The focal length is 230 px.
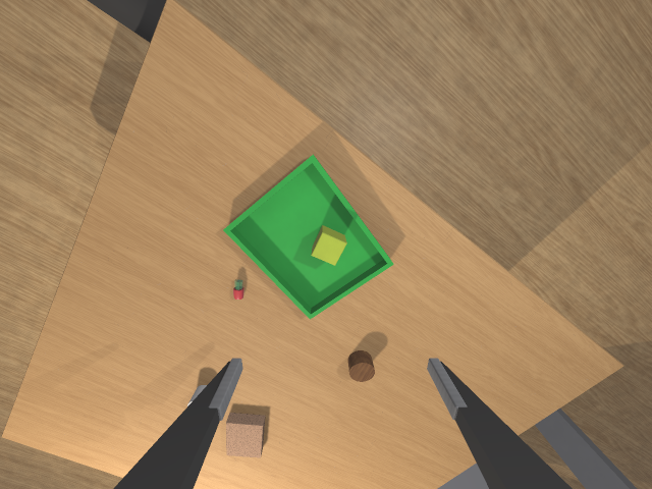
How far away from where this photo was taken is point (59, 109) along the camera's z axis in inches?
35.17

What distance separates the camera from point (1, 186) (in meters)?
0.991

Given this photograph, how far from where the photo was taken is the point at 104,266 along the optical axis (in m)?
0.382

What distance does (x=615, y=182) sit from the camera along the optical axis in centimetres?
101.5

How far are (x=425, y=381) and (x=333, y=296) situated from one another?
290 mm

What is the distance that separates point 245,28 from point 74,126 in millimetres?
774

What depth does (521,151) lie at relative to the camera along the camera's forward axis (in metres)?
0.965

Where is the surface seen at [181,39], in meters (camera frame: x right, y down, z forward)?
(-0.174, -0.248, 0.279)

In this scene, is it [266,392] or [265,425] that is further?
[265,425]

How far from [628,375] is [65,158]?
3180 mm

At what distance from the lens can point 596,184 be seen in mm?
1017

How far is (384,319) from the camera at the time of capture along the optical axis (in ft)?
1.394

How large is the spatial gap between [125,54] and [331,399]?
4.272 feet

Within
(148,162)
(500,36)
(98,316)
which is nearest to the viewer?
(148,162)

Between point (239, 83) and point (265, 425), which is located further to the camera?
point (265, 425)

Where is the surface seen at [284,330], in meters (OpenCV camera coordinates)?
(-0.077, 0.160, 0.431)

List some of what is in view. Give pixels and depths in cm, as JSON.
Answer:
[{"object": "box", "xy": [245, 435], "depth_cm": 50.0}, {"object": "cube", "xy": [328, 246], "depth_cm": 32.9}, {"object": "plug", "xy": [238, 289], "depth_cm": 38.5}, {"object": "cylinder", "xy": [361, 366], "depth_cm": 42.5}, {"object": "tray", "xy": [294, 236], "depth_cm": 36.5}]

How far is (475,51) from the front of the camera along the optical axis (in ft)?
2.772
